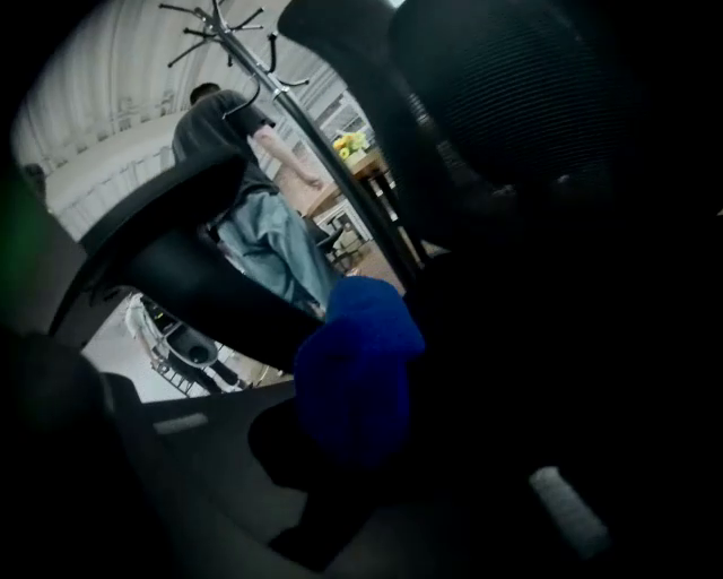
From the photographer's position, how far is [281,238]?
625mm

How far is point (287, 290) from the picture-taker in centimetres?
80.1

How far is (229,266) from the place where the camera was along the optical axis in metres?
0.12

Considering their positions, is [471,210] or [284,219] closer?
[471,210]

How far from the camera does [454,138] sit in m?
0.11

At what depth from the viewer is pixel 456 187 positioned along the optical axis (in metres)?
0.14

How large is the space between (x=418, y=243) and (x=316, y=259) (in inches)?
27.17

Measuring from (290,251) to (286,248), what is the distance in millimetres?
23

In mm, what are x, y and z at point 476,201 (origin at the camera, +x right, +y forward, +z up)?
(110, 139, 83)

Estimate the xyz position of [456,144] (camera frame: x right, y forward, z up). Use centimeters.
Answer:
(7.9, 10.9, 12.0)

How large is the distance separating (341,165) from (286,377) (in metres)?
1.30

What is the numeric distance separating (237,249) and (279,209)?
24.8 centimetres

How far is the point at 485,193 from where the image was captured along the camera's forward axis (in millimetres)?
129

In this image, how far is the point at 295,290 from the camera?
2.689 feet

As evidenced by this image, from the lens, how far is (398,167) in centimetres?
15.3

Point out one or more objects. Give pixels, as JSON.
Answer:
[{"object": "blue cloth", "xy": [359, 351]}]
